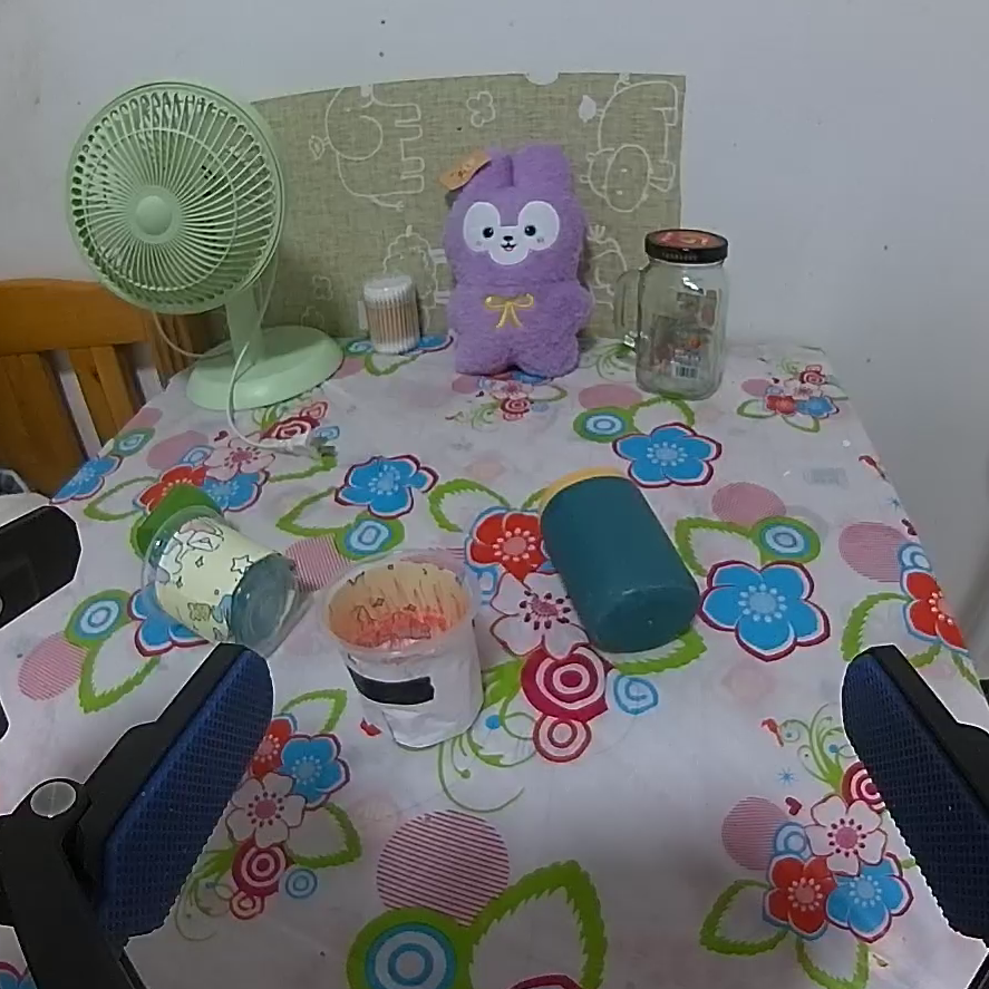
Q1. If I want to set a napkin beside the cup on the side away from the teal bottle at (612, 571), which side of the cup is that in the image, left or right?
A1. left

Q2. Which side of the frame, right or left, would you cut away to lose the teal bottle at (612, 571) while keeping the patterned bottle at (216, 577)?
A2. right

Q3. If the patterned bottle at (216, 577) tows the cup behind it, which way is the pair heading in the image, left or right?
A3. left

